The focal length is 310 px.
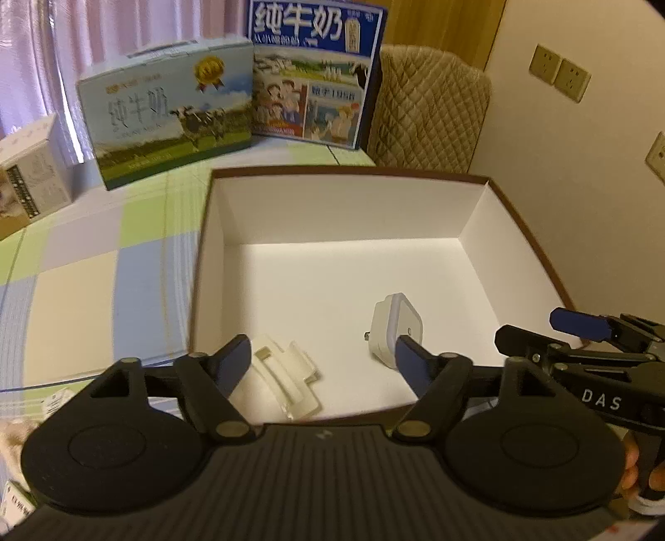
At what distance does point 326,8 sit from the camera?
35.7cm

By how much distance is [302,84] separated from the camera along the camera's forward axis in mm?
466

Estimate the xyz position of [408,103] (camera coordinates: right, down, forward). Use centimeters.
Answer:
(19.0, -36.8, 61.9)

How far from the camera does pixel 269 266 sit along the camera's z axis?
14.36 inches

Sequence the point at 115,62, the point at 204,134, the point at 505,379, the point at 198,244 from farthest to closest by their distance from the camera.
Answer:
the point at 204,134 → the point at 115,62 → the point at 198,244 → the point at 505,379

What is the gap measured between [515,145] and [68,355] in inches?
40.11

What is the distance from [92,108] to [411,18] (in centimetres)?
63.6

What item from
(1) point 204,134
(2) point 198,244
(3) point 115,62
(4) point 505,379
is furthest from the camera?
(1) point 204,134

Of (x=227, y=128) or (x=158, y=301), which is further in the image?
(x=227, y=128)

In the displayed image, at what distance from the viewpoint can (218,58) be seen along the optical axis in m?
0.361

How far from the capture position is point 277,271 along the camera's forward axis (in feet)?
1.186

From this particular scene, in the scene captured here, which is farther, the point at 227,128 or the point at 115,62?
the point at 227,128

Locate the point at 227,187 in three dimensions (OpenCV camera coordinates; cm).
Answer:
(-10.2, -8.1, 30.6)

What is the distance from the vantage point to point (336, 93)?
47.3 centimetres

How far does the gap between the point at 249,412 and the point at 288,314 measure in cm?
11.3

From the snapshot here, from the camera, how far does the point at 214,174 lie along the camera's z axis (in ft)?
0.956

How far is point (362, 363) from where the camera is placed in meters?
0.304

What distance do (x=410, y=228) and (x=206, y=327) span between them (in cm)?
28.8

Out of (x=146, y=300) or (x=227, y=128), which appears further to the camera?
(x=227, y=128)

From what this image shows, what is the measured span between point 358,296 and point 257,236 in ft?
0.460

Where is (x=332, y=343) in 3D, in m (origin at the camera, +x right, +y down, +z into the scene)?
(0.008, 0.080, 0.315)

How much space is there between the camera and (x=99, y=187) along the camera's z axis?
41.7cm

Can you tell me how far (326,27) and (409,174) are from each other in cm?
28.8
